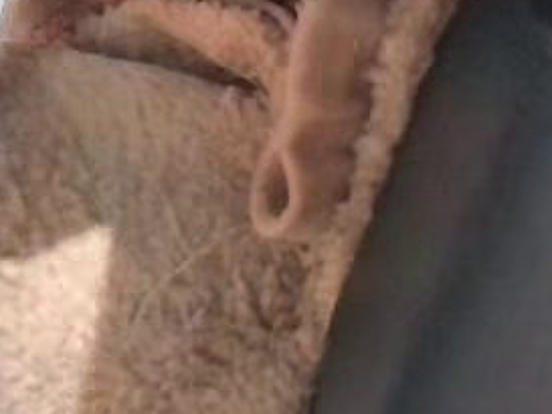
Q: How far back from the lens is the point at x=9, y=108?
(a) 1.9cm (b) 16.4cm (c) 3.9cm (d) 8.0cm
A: d
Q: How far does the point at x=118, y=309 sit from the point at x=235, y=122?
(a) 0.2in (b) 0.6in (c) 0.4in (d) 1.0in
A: d
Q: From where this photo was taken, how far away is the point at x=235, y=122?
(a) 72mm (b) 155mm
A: a
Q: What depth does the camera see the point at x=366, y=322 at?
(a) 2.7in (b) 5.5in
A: a
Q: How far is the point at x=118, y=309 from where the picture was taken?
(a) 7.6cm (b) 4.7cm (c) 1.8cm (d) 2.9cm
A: a
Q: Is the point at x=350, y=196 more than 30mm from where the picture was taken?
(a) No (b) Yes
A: b
